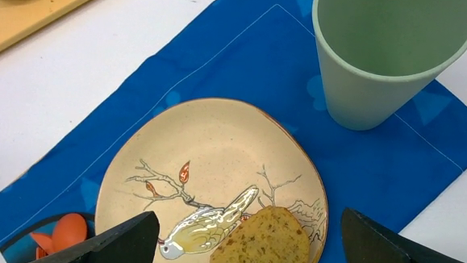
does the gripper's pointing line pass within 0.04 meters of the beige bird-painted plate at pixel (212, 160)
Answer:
nope
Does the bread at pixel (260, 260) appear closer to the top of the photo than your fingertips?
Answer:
nope
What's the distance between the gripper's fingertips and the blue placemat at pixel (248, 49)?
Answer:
0.219 meters
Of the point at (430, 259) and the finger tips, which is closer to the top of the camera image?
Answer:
the finger tips
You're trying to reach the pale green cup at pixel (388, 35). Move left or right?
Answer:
right
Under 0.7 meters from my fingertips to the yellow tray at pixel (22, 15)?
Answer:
yep
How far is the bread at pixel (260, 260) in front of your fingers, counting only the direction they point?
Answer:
0.031 meters
